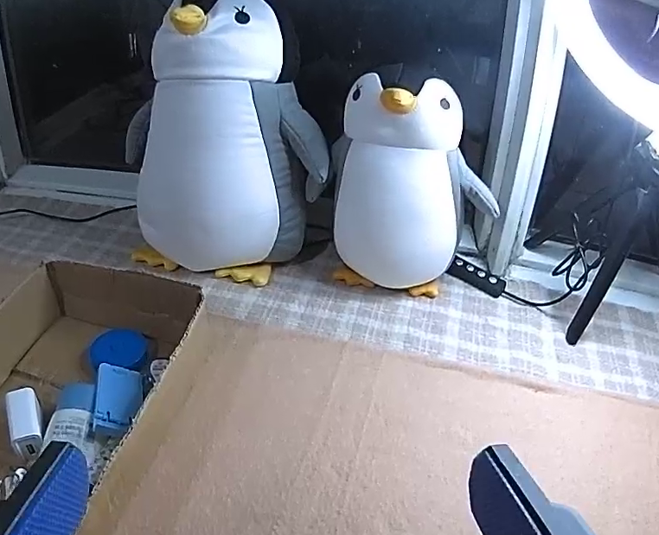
Input: depth of the surface at (211, 488)
A) 0.576 metres B) 0.331 metres
Output: B
Input: The surface at (264, 117) vs the surface at (109, 499): is the first one nearer the camera?
A) No B) Yes
Output: A
Input: Tell me which of the surface at (241, 422) and the surface at (373, 347) sits nearer to the lens.
A) the surface at (241, 422) B) the surface at (373, 347)
Output: A
Input: Please estimate how far the surface at (241, 422) lies from the surface at (280, 52).
A) 0.319 metres B) 0.481 metres C) 0.724 metres
Output: A
